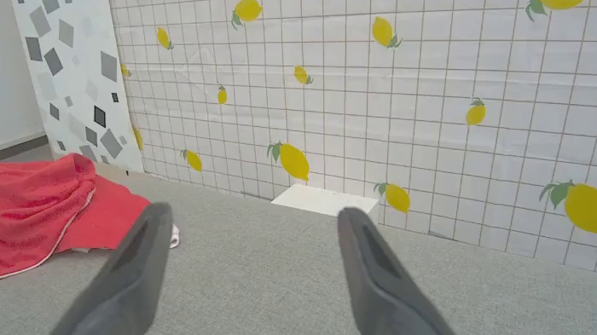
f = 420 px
* **closer: the spot at column 36, row 195 or the spot at column 174, row 132:** The spot at column 36, row 195
* **depth diff the spot at column 114, row 61 - the spot at column 471, row 236:** 13 in
* **estimated depth of the spot at column 129, row 64:** 47 in
